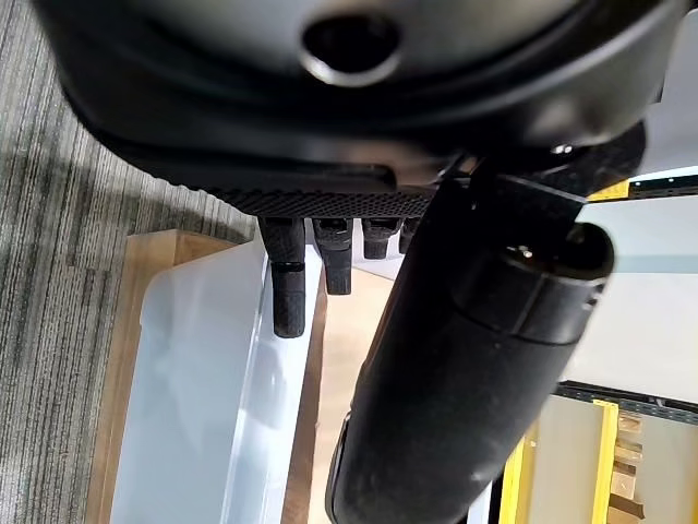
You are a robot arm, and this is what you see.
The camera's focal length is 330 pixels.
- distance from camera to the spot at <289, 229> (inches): 5.1
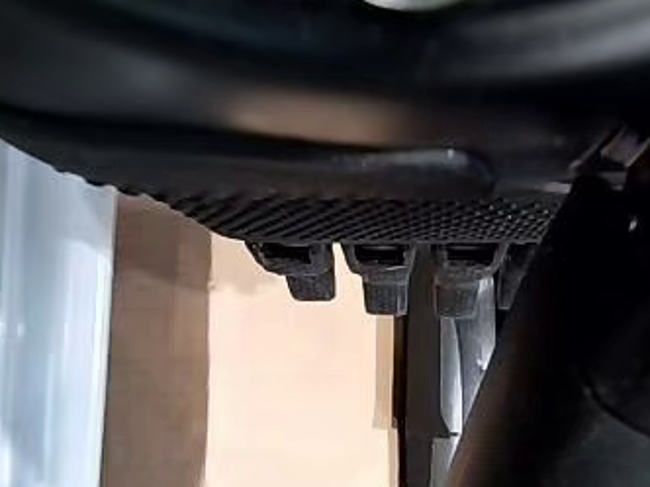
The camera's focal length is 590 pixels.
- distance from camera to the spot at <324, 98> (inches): 2.3
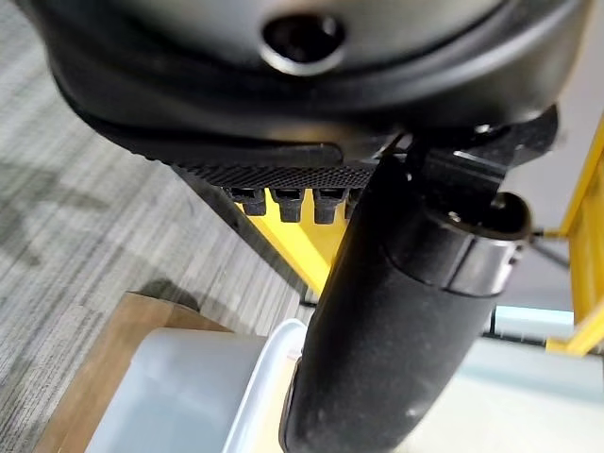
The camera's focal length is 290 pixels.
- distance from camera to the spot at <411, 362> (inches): 2.6
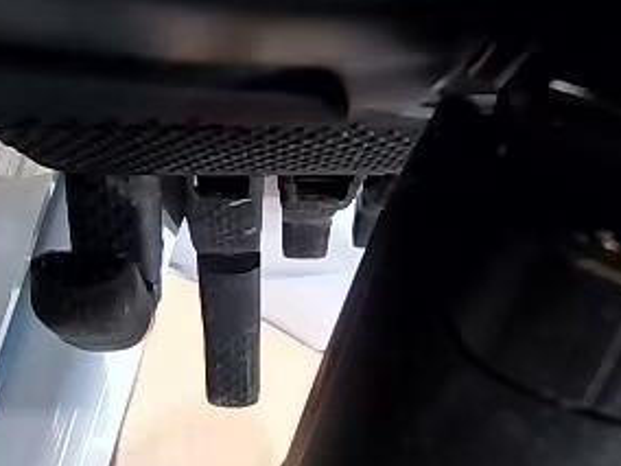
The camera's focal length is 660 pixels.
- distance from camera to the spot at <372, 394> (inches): 2.5
